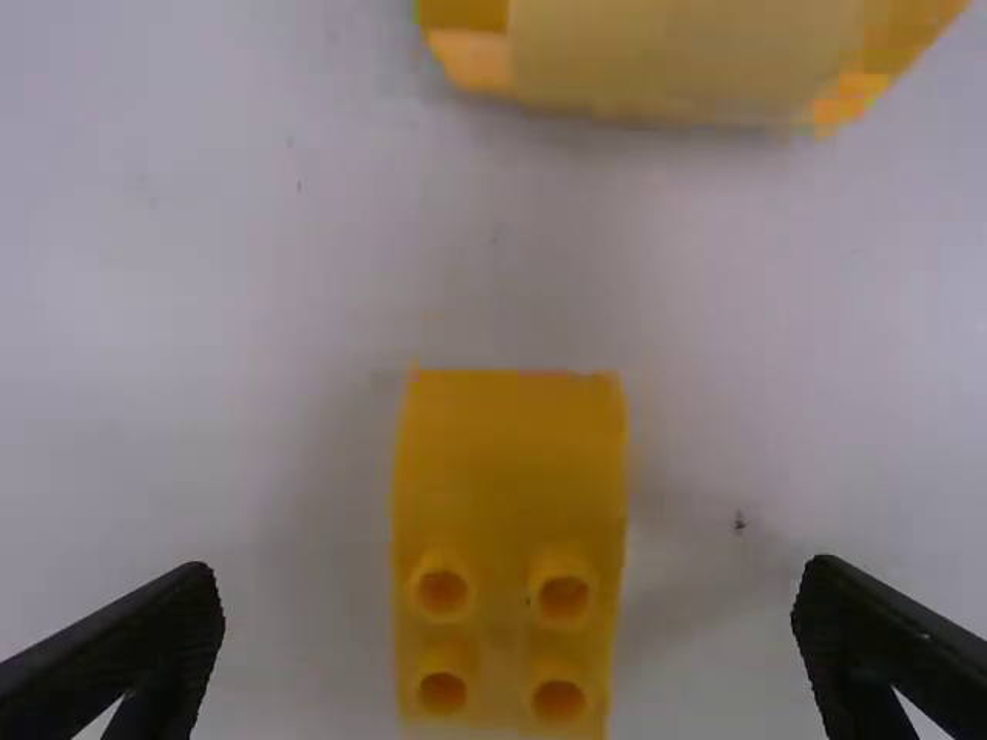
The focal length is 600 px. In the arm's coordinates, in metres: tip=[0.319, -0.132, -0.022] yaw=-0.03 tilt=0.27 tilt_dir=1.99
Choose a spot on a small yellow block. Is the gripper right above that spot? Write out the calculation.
Small yellow block: at (511, 478)
Going straight down, the gripper lands at: (509, 594)
Offset right in the image ≈ 0.002 m
Offset up in the image ≈ 0.024 m
Image right, in the arm's axes = (cos(yaw), sin(yaw)) = (cos(-0.03), sin(-0.03)) = (1.000, -0.030)
Image up, in the arm's axes = (-sin(yaw), cos(yaw)) = (0.030, 1.000)
Move = offset right × image right + offset up × image up = 0.002 × (1.000, -0.030) + 0.024 × (0.030, 1.000) = (0.003, 0.024) m
Goal = tip + move = (0.319, -0.132) + (0.003, 0.024) = (0.322, -0.108) m
Length of the move = √(0.003² + 0.024²) = 0.024 m
Lined up (within 0.02 m)? 0.024 ≥ 0.02, so no
